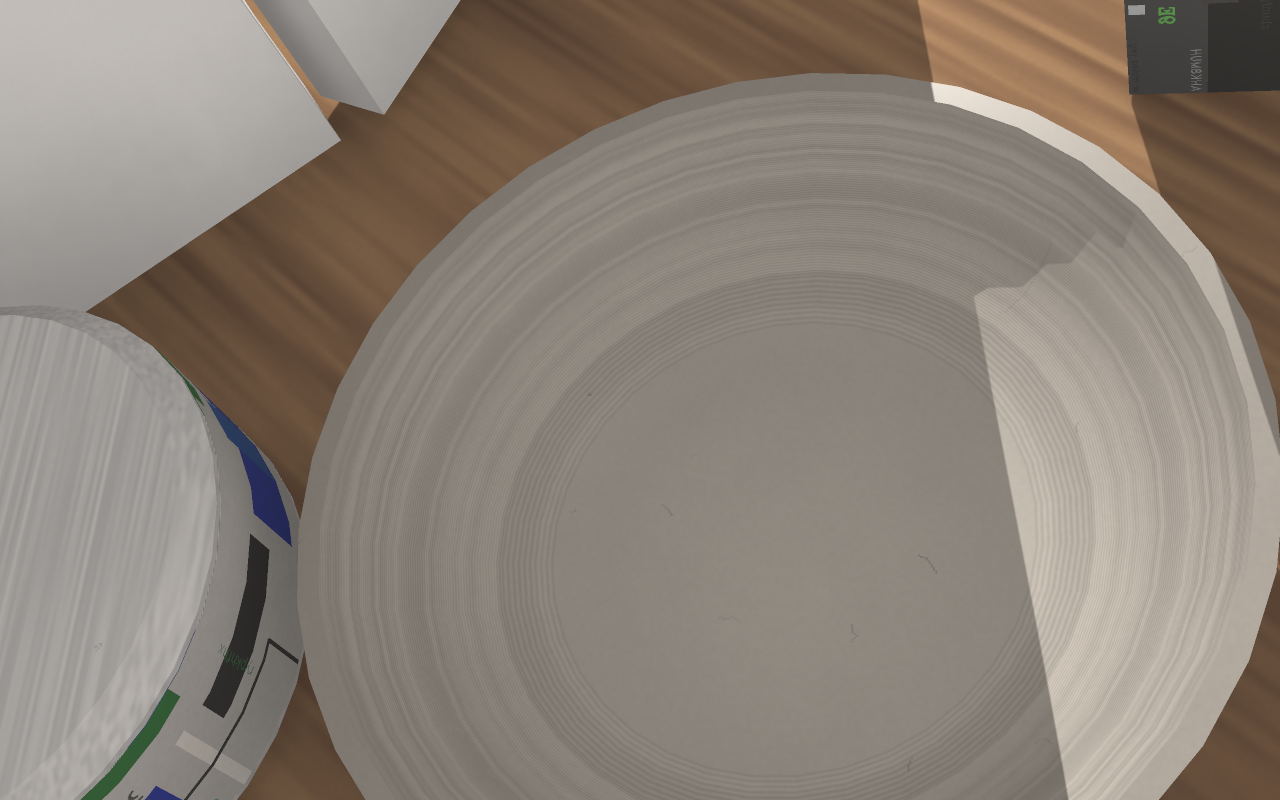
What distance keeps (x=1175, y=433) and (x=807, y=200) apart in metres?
0.06

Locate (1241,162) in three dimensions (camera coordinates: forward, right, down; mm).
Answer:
(230, 83, -33)

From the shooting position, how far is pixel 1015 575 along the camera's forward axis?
0.678ft

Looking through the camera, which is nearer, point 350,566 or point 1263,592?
point 1263,592

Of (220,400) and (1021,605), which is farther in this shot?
(220,400)

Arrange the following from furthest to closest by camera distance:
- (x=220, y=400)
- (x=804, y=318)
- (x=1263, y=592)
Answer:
(x=220, y=400) > (x=804, y=318) > (x=1263, y=592)

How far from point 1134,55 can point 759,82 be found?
0.05m

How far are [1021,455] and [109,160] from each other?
14.6 cm

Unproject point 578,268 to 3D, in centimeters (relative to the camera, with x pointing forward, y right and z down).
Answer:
(23.7, -0.9, -1.9)

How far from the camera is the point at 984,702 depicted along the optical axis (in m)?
0.20

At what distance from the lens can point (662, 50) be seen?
27.0cm

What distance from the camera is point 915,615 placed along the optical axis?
20.8 cm

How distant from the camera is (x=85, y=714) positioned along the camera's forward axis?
0.20 meters

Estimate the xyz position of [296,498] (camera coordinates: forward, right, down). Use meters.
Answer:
(0.248, -0.051, 0.015)

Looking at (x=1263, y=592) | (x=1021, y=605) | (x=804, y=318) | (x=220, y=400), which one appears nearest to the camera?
(x=1263, y=592)

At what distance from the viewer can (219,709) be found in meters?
0.21

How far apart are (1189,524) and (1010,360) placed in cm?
3.6

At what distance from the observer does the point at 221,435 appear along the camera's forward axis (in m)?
0.22

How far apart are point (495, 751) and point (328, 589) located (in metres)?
0.03

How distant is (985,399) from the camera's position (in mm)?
219

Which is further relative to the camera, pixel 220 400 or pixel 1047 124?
pixel 220 400

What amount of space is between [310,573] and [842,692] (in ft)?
0.23

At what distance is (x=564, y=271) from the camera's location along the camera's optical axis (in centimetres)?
23.7
